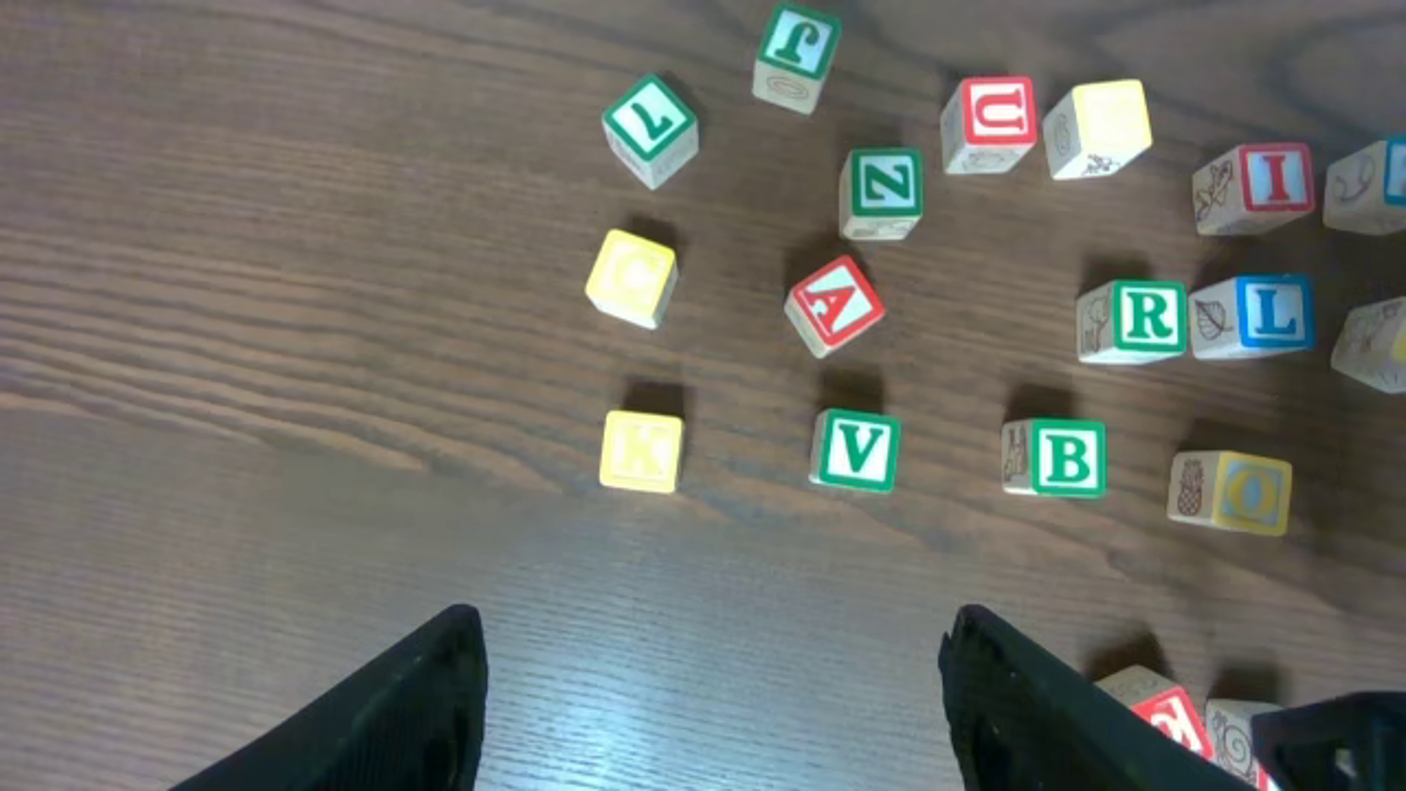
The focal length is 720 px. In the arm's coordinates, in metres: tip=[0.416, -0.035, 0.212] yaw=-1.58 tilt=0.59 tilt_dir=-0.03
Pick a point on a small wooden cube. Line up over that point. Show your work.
Small wooden cube: pixel (651, 121)
Where the gripper would land: (699, 539)
Offset right in the image ≈ -0.021 m
Offset up in the image ≈ 0.174 m
Image right, in the arm's axes = (cos(yaw), sin(yaw)) = (cos(-1.58), sin(-1.58)) = (-0.009, -1.000)
Image up, in the arm's axes = (-sin(yaw), cos(yaw)) = (1.000, -0.009)
Move = offset right × image right + offset up × image up = -0.021 × (-0.009, -1.000) + 0.174 × (1.000, -0.009) = (0.174, 0.019) m
Target = tip + move = (0.416, -0.035) + (0.174, 0.019) = (0.590, -0.016) m
Distance to move = √(0.174² + 0.019²) = 0.175 m
Already lined up (within 0.02 m)? 0.175 ≥ 0.02, so no
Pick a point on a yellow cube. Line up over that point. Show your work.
Yellow cube: pixel (642, 447)
Where the gripper would land: (699, 539)
Offset right in the image ≈ -0.022 m
Offset up in the image ≈ 0.038 m
Image right, in the arm's axes = (cos(yaw), sin(yaw)) = (cos(-1.58), sin(-1.58)) = (-0.009, -1.000)
Image up, in the arm's axes = (-sin(yaw), cos(yaw)) = (1.000, -0.009)
Move = offset right × image right + offset up × image up = -0.022 × (-0.009, -1.000) + 0.038 × (1.000, -0.009) = (0.038, 0.022) m
Target = tip + move = (0.416, -0.035) + (0.038, 0.022) = (0.454, -0.013) m
Distance to move = √(0.038² + 0.022²) = 0.044 m
Already lined up (within 0.02 m)? 0.044 ≥ 0.02, so no
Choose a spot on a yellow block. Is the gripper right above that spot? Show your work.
Yellow block: pixel (1253, 475)
Where the gripper would land: (699, 539)
Offset right in the image ≈ 0.221 m
Offset up in the image ≈ 0.027 m
Image right, in the arm's axes = (cos(yaw), sin(yaw)) = (cos(-1.58), sin(-1.58)) = (-0.009, -1.000)
Image up, in the arm's axes = (-sin(yaw), cos(yaw)) = (1.000, -0.009)
Move = offset right × image right + offset up × image up = 0.221 × (-0.009, -1.000) + 0.027 × (1.000, -0.009) = (0.025, -0.221) m
Target = tip + move = (0.416, -0.035) + (0.025, -0.221) = (0.441, -0.256) m
Distance to move = √(0.025² + (-0.221)²) = 0.222 m
Lined up (within 0.02 m)? 0.222 ≥ 0.02, so no
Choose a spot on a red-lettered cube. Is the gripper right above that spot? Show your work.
Red-lettered cube: pixel (831, 299)
Where the gripper would land: (699, 539)
Offset right in the image ≈ 0.053 m
Offset up in the image ≈ 0.097 m
Image right, in the arm's axes = (cos(yaw), sin(yaw)) = (cos(-1.58), sin(-1.58)) = (-0.009, -1.000)
Image up, in the arm's axes = (-sin(yaw), cos(yaw)) = (1.000, -0.009)
Move = offset right × image right + offset up × image up = 0.053 × (-0.009, -1.000) + 0.097 × (1.000, -0.009) = (0.097, -0.054) m
Target = tip + move = (0.416, -0.035) + (0.097, -0.054) = (0.513, -0.089) m
Distance to move = √(0.097² + (-0.054)²) = 0.111 m
Lined up (within 0.02 m)? 0.111 ≥ 0.02, so no
